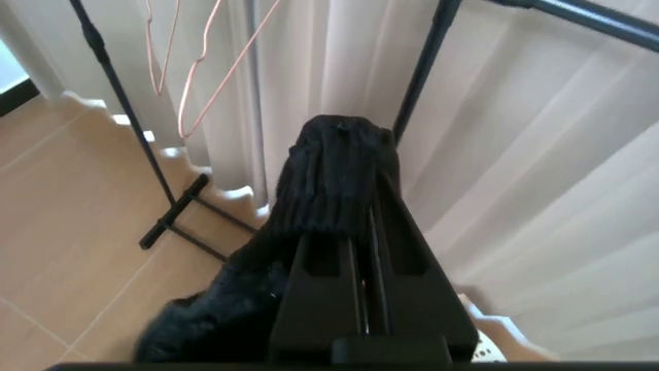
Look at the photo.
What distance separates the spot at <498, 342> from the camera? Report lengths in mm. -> 1300mm
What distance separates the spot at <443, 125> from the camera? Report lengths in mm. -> 765mm
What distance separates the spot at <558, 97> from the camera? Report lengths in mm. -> 559mm
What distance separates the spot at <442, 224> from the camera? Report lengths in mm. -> 986mm
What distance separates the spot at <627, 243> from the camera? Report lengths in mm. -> 724mm
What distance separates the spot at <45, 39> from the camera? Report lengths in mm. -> 1384mm
